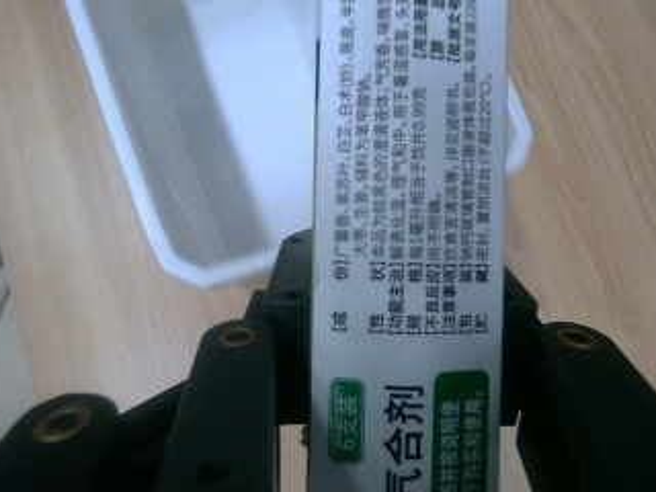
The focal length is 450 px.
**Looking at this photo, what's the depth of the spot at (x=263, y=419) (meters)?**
~0.057 m

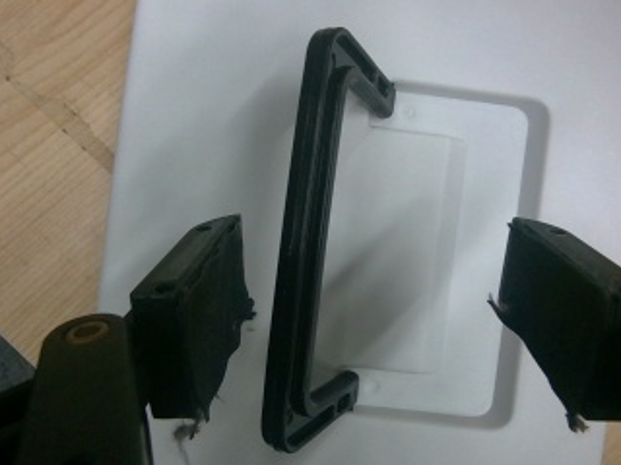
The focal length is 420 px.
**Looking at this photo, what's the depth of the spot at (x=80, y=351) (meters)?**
~0.066 m

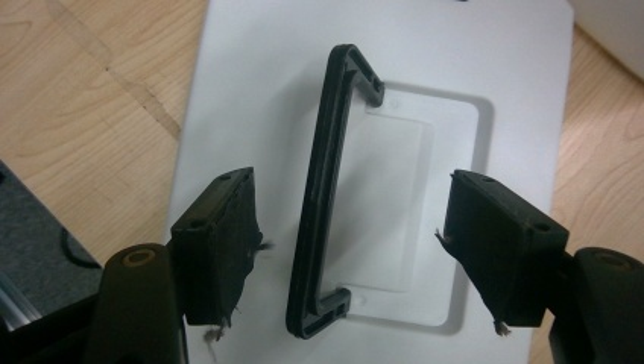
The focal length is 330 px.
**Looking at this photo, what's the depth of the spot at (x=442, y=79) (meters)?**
~0.162 m

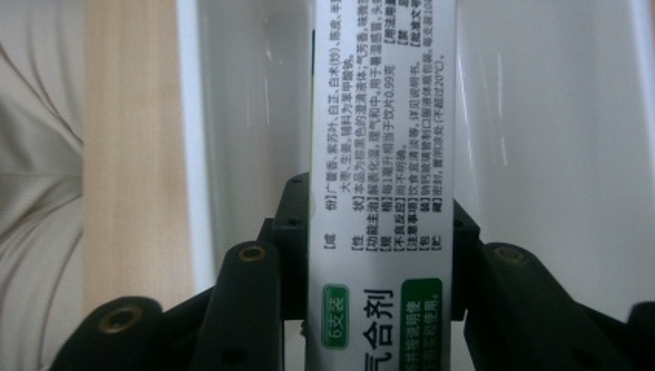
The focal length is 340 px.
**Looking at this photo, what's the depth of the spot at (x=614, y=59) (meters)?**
~0.263 m

